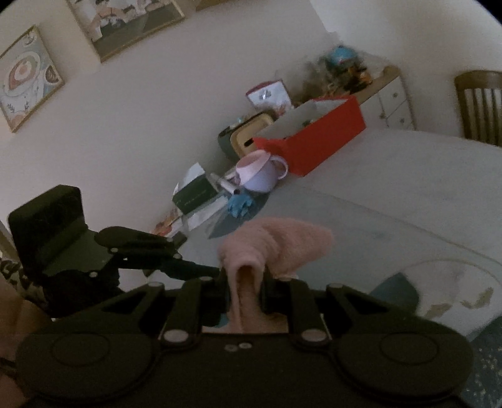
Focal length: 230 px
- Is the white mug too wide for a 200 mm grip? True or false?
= false
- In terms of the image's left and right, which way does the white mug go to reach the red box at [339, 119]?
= right
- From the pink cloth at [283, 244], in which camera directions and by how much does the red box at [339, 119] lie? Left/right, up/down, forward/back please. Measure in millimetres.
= right: 216, up: 270, forward: 408
